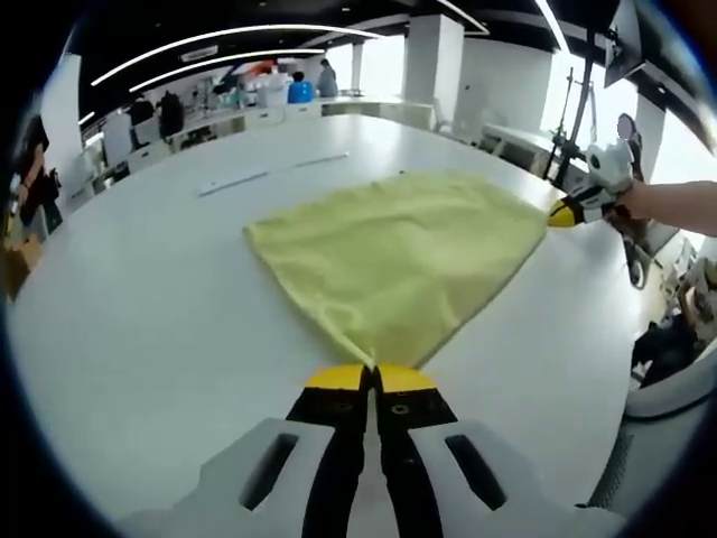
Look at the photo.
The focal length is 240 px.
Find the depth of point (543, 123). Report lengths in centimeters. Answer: 267.6 cm.
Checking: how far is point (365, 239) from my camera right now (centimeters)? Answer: The camera is 21.5 cm from point (365, 239).
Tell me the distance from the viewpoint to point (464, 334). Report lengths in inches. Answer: It's roughly 6.1 in from the lens.
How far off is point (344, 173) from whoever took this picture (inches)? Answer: Somewhere near 14.2 in.
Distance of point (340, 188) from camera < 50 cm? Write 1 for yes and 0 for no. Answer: 1
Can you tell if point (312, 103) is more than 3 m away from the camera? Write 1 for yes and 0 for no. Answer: 0
